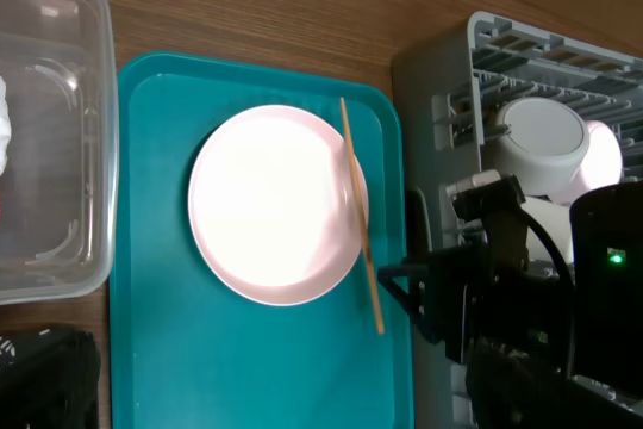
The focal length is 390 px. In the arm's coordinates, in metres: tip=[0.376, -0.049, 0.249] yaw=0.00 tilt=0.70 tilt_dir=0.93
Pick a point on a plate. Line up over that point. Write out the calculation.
Plate: pixel (272, 212)
Spot straight below the gripper: (146, 279)
Error right in the image ≈ 0.113 m
Error up in the image ≈ 0.061 m
Image right, in the arm's axes = (cos(yaw), sin(yaw)) = (cos(0.00), sin(0.00)) = (1.000, 0.000)
Image up, in the arm's axes = (-sin(yaw), cos(yaw)) = (0.000, 1.000)
Move = error right · image right + error up · image up = 0.113 · (1.000, 0.000) + 0.061 · (0.000, 1.000) = (0.113, 0.061) m
New position = tip + move = (0.376, -0.049) + (0.113, 0.061) = (0.489, 0.012) m
Length of the move = √(0.113² + 0.061²) = 0.128 m
Lined up before the move (within 0.02 m)? 0.128 ≥ 0.02, so no
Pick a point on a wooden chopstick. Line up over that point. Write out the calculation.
Wooden chopstick: pixel (345, 119)
Spot straight below the gripper: (146, 279)
Error right in the image ≈ 0.195 m
Error up in the image ≈ 0.163 m
Image right, in the arm's axes = (cos(yaw), sin(yaw)) = (cos(0.00), sin(0.00)) = (1.000, 0.000)
Image up, in the arm's axes = (-sin(yaw), cos(yaw)) = (0.000, 1.000)
Move = error right · image right + error up · image up = 0.195 · (1.000, 0.000) + 0.163 · (0.000, 1.000) = (0.195, 0.163) m
New position = tip + move = (0.376, -0.049) + (0.195, 0.163) = (0.571, 0.114) m
Length of the move = √(0.195² + 0.163²) = 0.254 m
Lined up before the move (within 0.02 m)? 0.254 ≥ 0.02, so no
